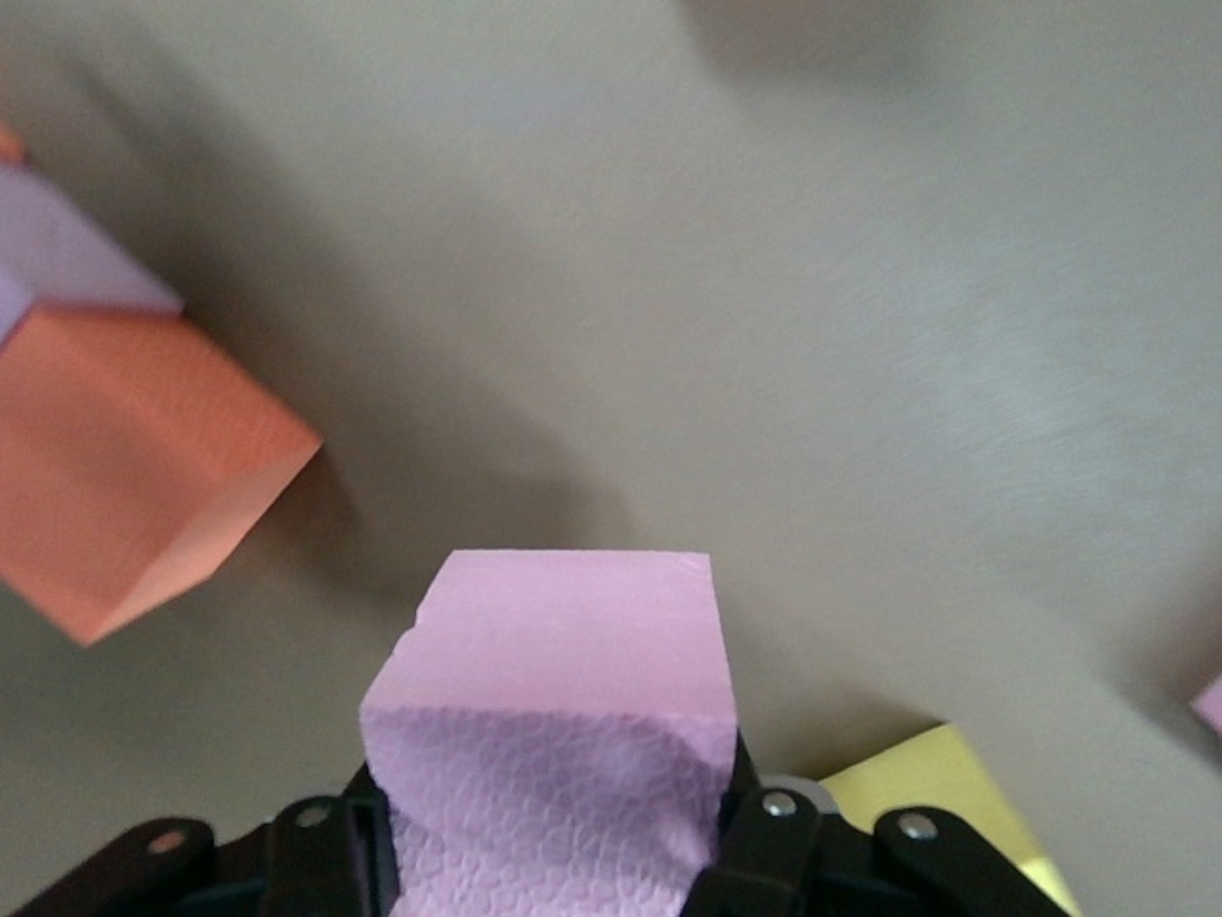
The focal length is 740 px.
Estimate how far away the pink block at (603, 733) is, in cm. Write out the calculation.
True span ≈ 5.8 cm
Edges: (363, 733), (736, 733)
Span in the image = 736 − 363 = 373 px
Depth = focal length × true span ÷ span in the image = 740 × 5.8 ÷ 373 = 11.5 cm
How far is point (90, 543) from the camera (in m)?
0.181
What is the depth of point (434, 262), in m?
0.221
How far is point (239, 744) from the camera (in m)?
0.261
